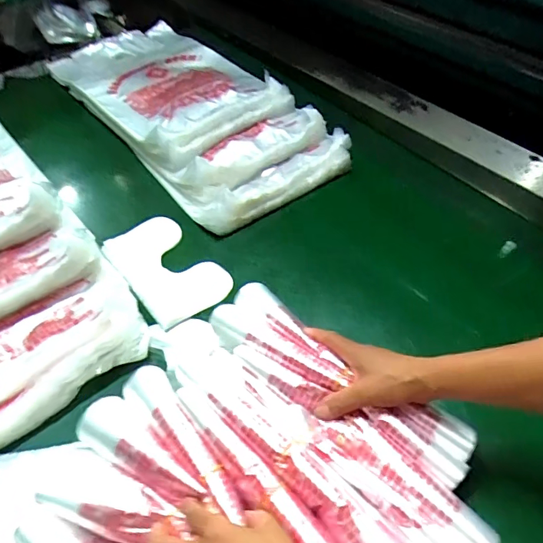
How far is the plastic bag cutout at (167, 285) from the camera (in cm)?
67.5
